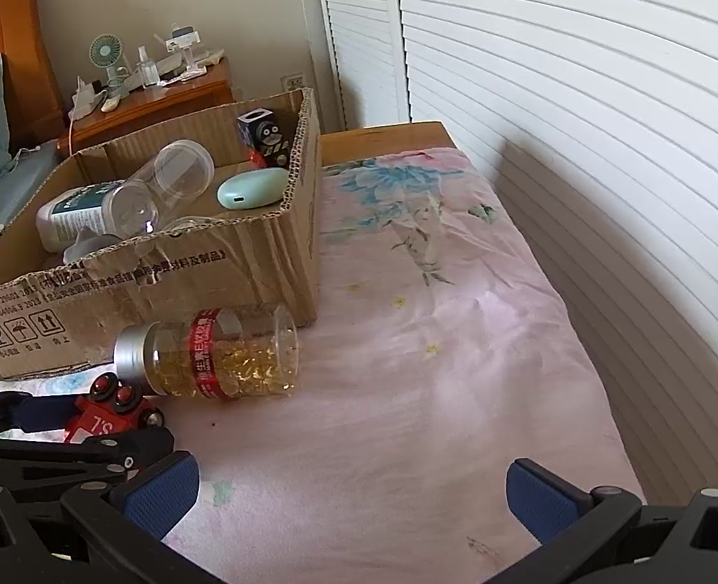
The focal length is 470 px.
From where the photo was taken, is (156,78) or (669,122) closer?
(669,122)

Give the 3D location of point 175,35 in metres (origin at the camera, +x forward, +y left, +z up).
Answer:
(1.130, 0.501, 0.729)

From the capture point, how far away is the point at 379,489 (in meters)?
0.194

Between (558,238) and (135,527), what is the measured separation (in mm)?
501

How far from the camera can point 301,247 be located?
0.245 m

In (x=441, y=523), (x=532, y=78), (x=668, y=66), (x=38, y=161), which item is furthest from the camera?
(x=38, y=161)

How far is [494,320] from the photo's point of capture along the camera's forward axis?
0.831ft

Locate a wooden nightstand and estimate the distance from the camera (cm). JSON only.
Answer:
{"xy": [157, 102], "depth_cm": 106.2}

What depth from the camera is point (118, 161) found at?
1.430ft

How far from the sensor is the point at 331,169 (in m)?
0.430

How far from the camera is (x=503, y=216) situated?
343 mm

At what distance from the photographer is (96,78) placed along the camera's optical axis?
122.1 centimetres

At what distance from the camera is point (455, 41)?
1.873ft

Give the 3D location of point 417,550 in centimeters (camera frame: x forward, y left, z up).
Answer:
(16.9, -2.4, -10.1)

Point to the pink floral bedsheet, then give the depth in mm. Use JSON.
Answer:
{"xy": [435, 357], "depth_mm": 245}

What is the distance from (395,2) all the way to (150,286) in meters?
0.697

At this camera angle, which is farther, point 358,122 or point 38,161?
point 358,122

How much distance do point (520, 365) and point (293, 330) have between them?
0.120 metres

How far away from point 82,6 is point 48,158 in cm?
56.3
